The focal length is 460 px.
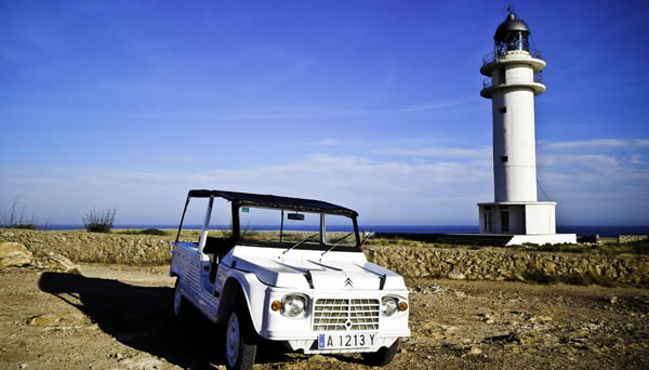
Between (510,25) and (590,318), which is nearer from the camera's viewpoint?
(590,318)

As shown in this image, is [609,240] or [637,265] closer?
[637,265]

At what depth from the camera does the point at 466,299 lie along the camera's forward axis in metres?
12.2

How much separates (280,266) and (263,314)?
2.81 feet

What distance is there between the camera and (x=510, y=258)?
1819 cm

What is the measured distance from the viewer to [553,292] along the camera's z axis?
14.2 metres

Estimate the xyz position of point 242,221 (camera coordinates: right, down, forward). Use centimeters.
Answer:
(-111, 49, 628)

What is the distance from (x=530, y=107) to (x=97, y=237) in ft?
93.3

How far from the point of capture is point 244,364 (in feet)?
15.7

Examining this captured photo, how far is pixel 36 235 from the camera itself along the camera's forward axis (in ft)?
66.4

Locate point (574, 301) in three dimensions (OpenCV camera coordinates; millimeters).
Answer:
(6790, 3153, 12492)

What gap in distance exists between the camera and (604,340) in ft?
24.4

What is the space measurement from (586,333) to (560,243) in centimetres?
2221

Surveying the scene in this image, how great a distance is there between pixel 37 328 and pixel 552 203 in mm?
31220

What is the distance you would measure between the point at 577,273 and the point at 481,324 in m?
10.4

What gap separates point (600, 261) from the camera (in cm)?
1725

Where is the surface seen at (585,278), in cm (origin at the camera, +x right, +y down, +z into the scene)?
(944, 338, 1664)

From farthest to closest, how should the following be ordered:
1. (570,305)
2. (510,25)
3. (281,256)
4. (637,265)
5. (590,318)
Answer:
(510,25), (637,265), (570,305), (590,318), (281,256)

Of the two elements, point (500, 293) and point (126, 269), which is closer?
point (500, 293)

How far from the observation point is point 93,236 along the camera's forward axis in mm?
20578

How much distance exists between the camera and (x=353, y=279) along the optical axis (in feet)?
16.7

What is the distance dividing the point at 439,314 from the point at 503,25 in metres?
30.2

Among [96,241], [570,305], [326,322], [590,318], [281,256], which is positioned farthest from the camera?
[96,241]
